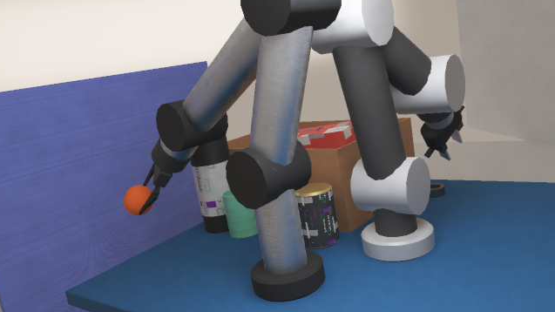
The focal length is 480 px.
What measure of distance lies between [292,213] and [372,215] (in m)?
0.33

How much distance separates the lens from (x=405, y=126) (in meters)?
1.10

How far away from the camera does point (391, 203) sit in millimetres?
775

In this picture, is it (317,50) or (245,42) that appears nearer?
(245,42)

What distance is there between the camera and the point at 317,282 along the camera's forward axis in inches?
29.22

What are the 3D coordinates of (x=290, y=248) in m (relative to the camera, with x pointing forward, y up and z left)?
(0.737, -0.142, -0.020)

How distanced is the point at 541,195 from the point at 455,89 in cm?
34.9

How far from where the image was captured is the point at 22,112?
1.15 metres

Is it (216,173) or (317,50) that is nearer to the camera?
(317,50)

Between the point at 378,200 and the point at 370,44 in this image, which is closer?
the point at 370,44

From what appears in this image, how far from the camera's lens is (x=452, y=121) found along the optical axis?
0.92m

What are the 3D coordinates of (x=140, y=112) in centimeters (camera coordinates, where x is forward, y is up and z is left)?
(139.3, 12.2, 38.5)

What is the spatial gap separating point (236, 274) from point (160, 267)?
179 millimetres

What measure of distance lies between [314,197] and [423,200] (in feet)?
0.64

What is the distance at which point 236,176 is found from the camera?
2.381 ft

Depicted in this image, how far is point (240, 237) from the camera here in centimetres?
102.9

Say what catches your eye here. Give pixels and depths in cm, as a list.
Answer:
- can (318, 215): 87.9 cm

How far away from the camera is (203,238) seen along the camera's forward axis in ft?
3.51
